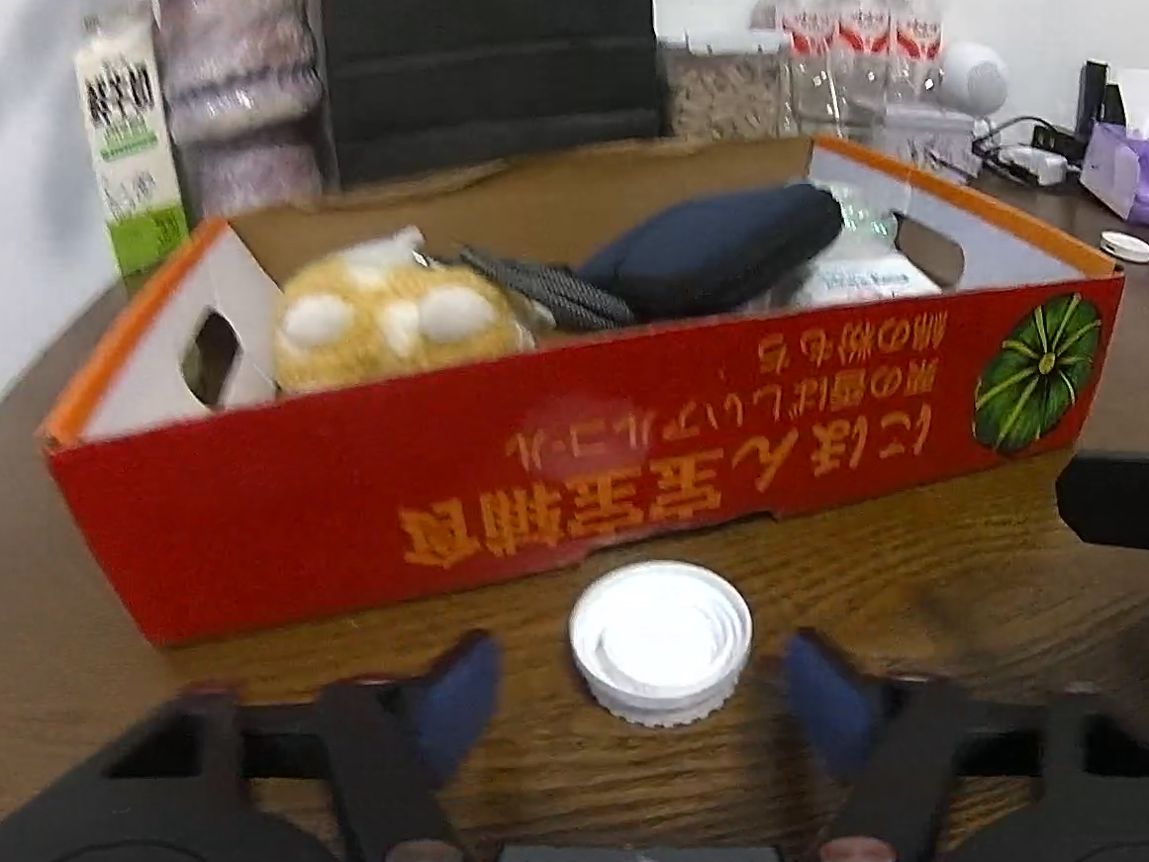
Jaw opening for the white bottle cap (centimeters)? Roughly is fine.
4 centimetres
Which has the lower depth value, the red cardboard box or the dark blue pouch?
the red cardboard box
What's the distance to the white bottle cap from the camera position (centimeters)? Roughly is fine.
16 centimetres
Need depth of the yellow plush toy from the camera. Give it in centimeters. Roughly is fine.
25 centimetres
